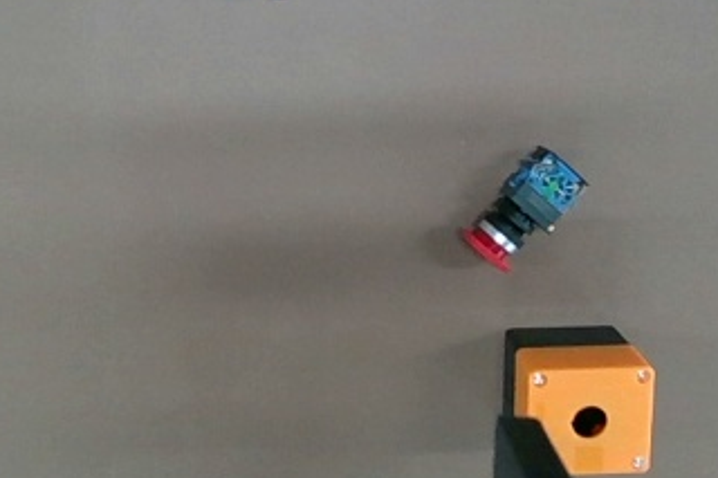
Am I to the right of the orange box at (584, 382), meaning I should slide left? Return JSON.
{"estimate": false}

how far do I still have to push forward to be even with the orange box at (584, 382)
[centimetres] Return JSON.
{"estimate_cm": 34.4}

